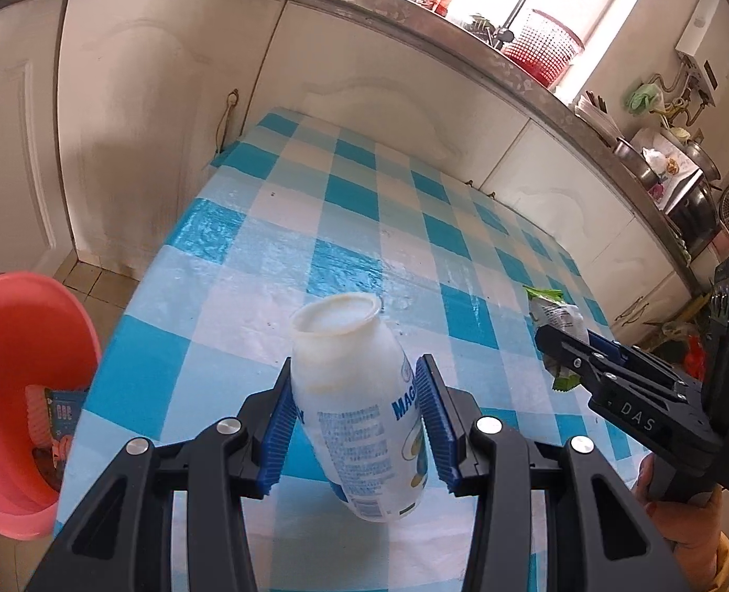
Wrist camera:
Given 0.12 m, is the white plastic bottle at pixel (358, 403) nearer the camera than that?
=> yes
How far apart are the checked table at pixel (364, 256) and the packet at pixel (556, 318) in real space, point to point?
=> around 0.151 m
Roughly how far is the white plastic bottle at pixel (358, 403) from point (263, 173) in the actual scene?
=> around 0.246 m
Estimate depth: the checked table at pixel (364, 256).
=> around 0.253 m
Depth estimate for the packet at pixel (556, 318), please.
=> around 0.184 m
Where along the depth axis is point (330, 543), counting from the camera?
=> around 0.113 m
